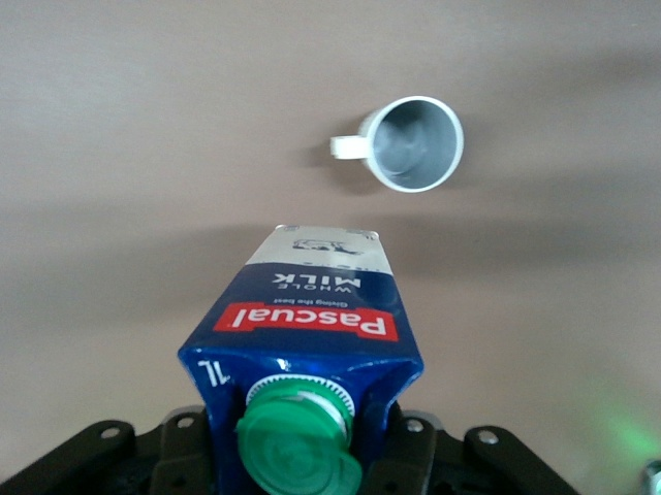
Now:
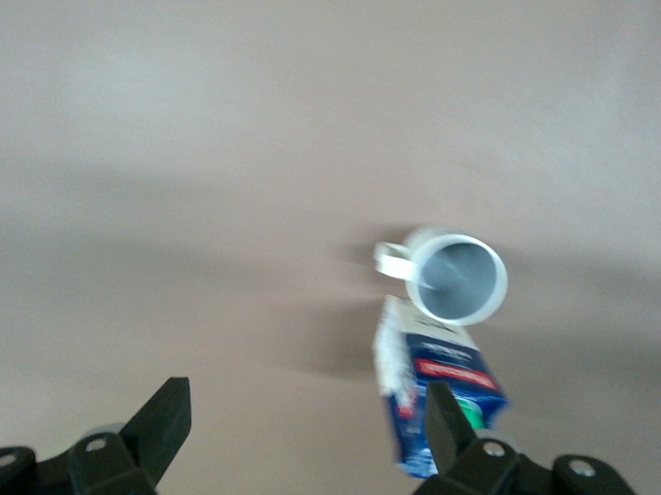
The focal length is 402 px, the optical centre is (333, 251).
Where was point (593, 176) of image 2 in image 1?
[525, 13]
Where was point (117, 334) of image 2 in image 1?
[91, 306]
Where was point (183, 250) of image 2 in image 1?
[132, 199]
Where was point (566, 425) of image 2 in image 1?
[551, 273]
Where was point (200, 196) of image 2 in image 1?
[132, 137]
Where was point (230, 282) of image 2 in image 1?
[191, 220]
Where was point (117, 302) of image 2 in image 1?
[80, 273]
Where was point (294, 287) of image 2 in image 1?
[257, 207]
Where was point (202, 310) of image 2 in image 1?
[172, 257]
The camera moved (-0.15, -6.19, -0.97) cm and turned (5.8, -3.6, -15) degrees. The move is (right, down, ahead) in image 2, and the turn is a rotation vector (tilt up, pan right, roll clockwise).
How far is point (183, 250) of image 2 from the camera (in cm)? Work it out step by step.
Match in image 1: (132, 199)
Lens distortion: small
With the camera's turn undone = (132, 199) rotated by (-5.8, 3.6, 15) degrees = (179, 196)
Shift in y = 196 - 250 = -54 px
Pixels from centre = 196 - 251 = -55 px
Depth = (focal length * move down - pixels from centre * move ahead) / shift = (402 * (-6.19) - (-55) * (-0.97)) / (-54) = (-2488.38 - 53.35) / (-54) = -2541.73 / (-54) = 47.1 cm
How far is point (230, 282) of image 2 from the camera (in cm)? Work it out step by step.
Match in image 1: (191, 220)
Lens distortion: small
With the camera's turn undone = (191, 220) rotated by (-5.8, 3.6, 15) degrees = (227, 229)
Shift in y = 229 - 282 = -53 px
Pixels from centre = 229 - 251 = -22 px
Depth = (focal length * move down - pixels from centre * move ahead) / shift = (402 * (-6.19) - (-22) * (-0.97)) / (-53) = (-2488.38 - 21.34) / (-53) = -2509.72 / (-53) = 47.4 cm
